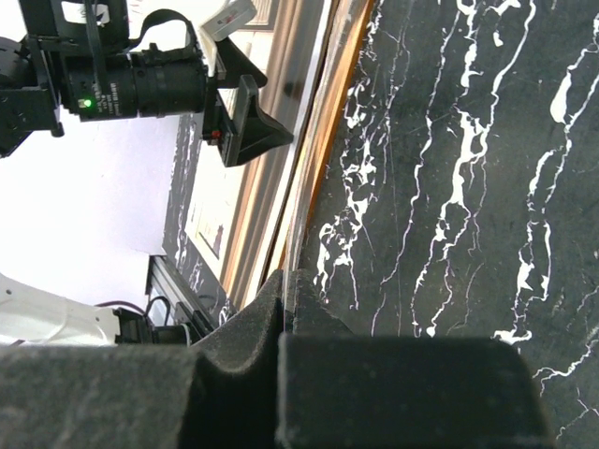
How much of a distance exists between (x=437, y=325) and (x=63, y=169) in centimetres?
80.2

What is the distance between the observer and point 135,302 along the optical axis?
3.136 feet

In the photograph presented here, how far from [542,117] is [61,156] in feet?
2.773

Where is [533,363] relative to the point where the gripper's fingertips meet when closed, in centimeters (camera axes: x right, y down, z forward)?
(13.7, 6.0, 7.4)

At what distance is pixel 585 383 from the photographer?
20.1cm

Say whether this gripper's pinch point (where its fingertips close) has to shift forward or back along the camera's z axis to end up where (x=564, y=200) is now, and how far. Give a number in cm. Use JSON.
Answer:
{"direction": "forward", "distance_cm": 6.7}

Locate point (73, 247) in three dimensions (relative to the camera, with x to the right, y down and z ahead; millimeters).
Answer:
(-477, 49, 864)

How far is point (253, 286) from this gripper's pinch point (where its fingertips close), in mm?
362

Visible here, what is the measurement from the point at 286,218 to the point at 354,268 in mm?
121

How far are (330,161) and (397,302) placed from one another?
6.14 inches

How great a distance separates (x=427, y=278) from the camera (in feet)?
0.954

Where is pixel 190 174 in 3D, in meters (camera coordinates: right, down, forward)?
(-0.200, -0.092, 0.754)

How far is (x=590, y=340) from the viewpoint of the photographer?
0.660ft

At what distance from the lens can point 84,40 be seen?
310 mm

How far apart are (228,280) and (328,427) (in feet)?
1.826

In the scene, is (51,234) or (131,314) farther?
(51,234)

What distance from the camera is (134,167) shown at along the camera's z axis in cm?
88.1

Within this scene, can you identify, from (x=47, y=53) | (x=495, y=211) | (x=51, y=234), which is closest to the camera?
(x=495, y=211)

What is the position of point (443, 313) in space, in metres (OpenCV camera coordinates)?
(0.100, 0.062, 0.277)

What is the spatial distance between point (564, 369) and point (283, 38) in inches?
17.44

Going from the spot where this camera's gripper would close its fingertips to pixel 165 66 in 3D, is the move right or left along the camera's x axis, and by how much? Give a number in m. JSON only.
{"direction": "left", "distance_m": 0.112}

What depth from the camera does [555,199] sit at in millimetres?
221

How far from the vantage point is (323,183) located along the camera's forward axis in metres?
0.406

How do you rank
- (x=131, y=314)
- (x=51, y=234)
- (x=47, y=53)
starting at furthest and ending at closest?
(x=51, y=234) → (x=131, y=314) → (x=47, y=53)

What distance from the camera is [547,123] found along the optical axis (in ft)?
0.747

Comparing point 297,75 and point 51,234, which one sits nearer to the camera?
point 297,75

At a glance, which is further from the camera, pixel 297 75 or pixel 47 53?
pixel 297 75
